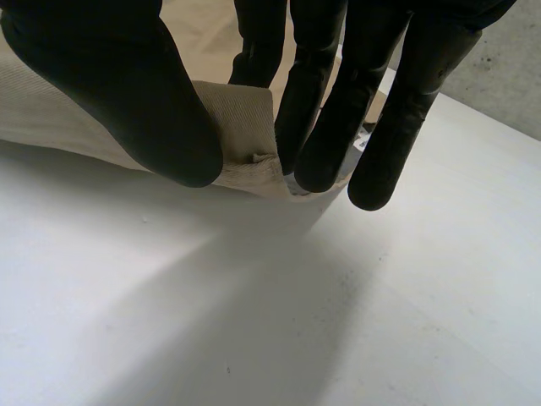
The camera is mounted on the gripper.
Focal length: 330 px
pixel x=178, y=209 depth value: 0.192 metres
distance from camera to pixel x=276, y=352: 0.146 metres
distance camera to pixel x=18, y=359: 0.122 metres
